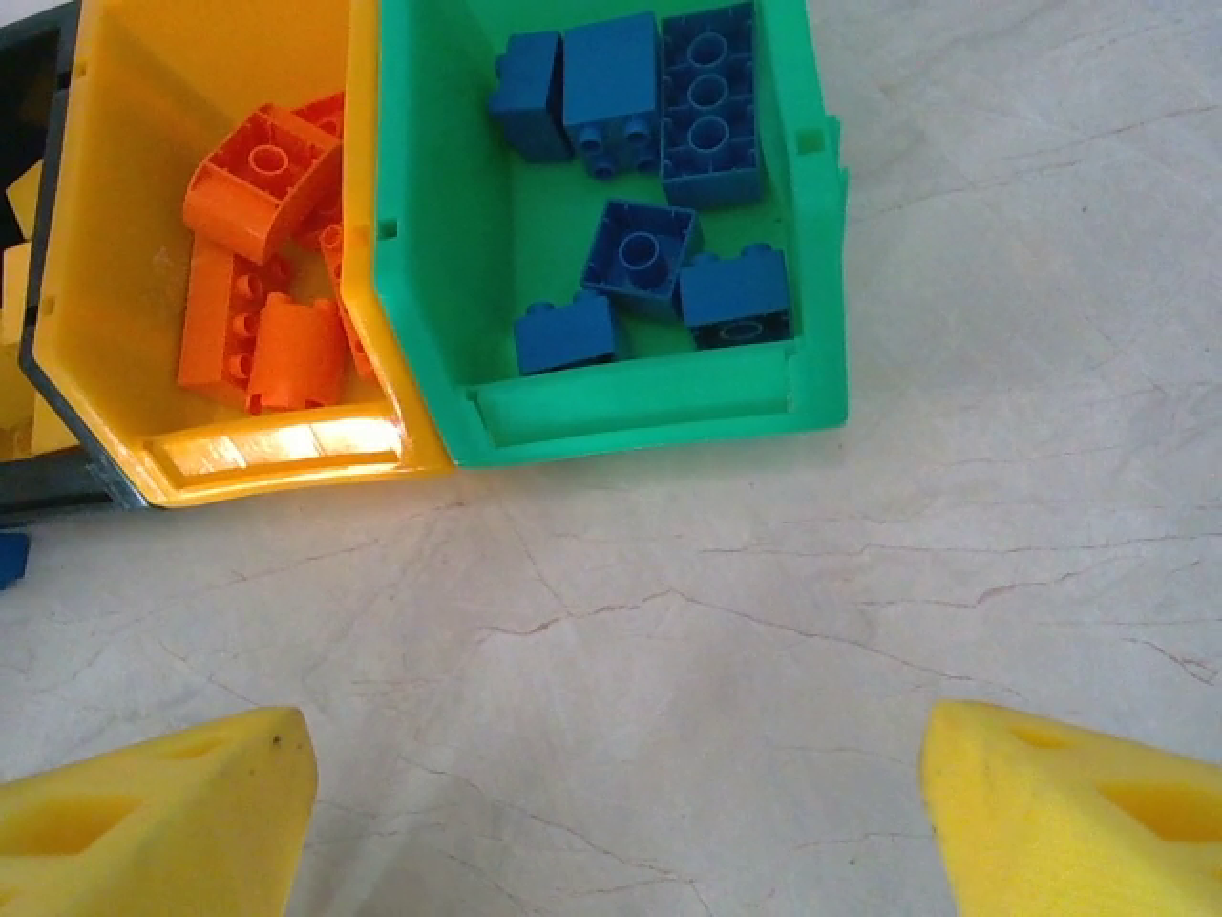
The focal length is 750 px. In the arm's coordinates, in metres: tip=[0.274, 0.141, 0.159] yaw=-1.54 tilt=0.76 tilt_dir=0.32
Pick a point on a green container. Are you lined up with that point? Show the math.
Green container: pixel (631, 409)
Going straight down, the gripper lands at: (741, 691)
Offset right in the image ≈ -0.023 m
Offset up in the image ≈ 0.082 m
Image right, in the arm's axes = (cos(yaw), sin(yaw)) = (cos(-1.54), sin(-1.54)) = (0.031, -1.000)
Image up, in the arm's axes = (-sin(yaw), cos(yaw)) = (1.000, 0.031)
Move = offset right × image right + offset up × image up = -0.023 × (0.031, -1.000) + 0.082 × (1.000, 0.031) = (0.081, 0.026) m
Target = tip + move = (0.274, 0.141) + (0.081, 0.026) = (0.355, 0.167) m
Length of the move = √(0.081² + 0.026²) = 0.085 m
Lined up (within 0.02 m)? 0.085 ≥ 0.02, so no
